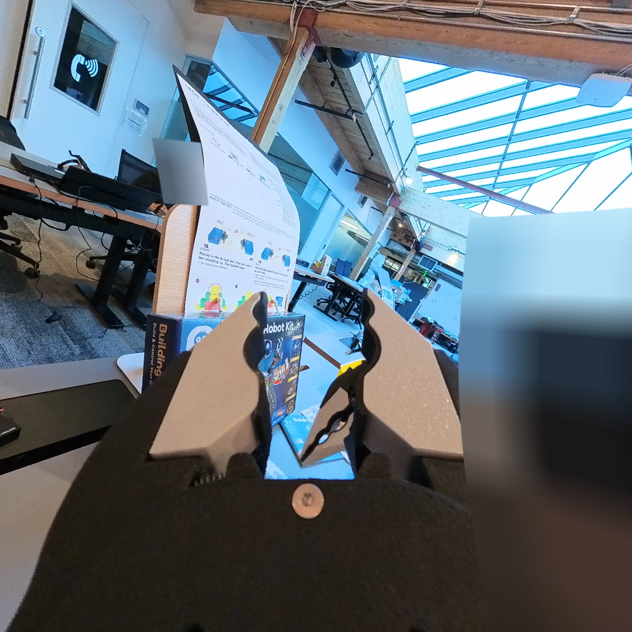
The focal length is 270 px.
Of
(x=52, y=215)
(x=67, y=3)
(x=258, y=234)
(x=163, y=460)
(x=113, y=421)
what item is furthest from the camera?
(x=67, y=3)

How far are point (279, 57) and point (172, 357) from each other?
5.355m

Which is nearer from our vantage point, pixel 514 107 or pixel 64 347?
pixel 64 347

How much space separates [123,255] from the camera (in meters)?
1.829

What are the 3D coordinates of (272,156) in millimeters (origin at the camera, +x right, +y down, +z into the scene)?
(-819, -2972, 4941)

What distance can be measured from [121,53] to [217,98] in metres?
1.126

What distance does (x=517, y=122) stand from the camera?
498.5 centimetres

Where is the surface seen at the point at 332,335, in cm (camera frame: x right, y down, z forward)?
(8.7, 10.3, 141.4)

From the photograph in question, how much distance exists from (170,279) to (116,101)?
4525mm

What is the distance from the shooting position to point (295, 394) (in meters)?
0.591

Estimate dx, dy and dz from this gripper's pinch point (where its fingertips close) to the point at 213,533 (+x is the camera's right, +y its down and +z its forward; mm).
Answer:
(-17, 52, -107)

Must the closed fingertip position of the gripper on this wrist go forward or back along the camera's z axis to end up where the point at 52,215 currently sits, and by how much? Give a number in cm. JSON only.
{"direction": "forward", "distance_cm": 101.2}

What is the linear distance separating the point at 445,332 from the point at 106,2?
546.8 centimetres

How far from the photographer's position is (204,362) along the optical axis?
8.7 cm

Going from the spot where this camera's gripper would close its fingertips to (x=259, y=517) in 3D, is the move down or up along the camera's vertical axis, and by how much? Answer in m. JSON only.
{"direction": "down", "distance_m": 0.051}

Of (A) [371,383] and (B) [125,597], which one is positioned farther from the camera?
(A) [371,383]

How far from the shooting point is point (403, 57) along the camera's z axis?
2.407 meters

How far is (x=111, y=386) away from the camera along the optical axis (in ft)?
1.479

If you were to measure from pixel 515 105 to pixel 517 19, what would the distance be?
12.823 feet

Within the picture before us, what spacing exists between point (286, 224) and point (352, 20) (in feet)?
10.284

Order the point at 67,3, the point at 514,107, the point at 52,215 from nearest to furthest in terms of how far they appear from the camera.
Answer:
the point at 52,215 → the point at 67,3 → the point at 514,107

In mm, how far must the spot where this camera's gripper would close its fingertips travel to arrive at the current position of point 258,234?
390

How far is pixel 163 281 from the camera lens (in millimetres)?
360

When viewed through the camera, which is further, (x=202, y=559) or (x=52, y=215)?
(x=52, y=215)

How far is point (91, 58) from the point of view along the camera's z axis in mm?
2935

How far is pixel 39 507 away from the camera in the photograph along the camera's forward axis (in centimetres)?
27.7

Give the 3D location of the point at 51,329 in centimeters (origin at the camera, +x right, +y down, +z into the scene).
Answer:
(-143.9, 7.1, 144.2)
